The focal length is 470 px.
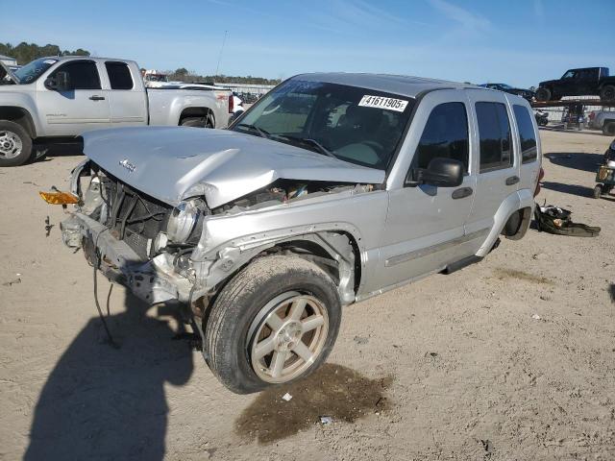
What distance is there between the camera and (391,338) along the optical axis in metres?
3.79

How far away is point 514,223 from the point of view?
5.53m

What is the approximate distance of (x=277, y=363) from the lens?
296 centimetres

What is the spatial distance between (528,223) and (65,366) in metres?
4.91

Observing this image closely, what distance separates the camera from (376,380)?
10.7 feet

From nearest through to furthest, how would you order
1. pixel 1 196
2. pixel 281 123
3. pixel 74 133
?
pixel 281 123 < pixel 1 196 < pixel 74 133

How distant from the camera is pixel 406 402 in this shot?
10.0 ft

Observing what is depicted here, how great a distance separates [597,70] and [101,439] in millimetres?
29848

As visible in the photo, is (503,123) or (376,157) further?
(503,123)

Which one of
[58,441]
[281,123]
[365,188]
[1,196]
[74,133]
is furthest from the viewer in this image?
[74,133]

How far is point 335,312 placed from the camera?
3.15 m

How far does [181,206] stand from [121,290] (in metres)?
1.95

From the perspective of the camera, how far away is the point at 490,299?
4.65m

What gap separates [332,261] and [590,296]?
3181mm

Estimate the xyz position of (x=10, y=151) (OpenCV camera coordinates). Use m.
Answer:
(-5.52, -1.47, 8.73)

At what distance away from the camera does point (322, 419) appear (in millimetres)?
2826

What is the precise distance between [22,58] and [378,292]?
4732cm

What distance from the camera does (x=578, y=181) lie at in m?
11.5

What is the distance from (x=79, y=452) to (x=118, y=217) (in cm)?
159

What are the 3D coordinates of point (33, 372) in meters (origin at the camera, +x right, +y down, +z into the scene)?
(-1.77, 0.91, 3.03)

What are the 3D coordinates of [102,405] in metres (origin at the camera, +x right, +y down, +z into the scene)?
(-1.22, 1.04, 2.80)

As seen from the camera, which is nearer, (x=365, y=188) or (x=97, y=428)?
(x=97, y=428)
